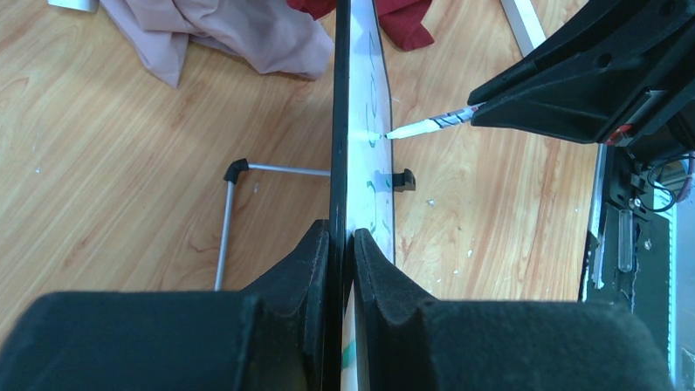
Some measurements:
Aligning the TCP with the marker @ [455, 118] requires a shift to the right.
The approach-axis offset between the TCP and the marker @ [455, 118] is 12 cm.
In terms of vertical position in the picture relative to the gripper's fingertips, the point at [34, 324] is further down.
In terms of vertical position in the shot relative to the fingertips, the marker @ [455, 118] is further up.
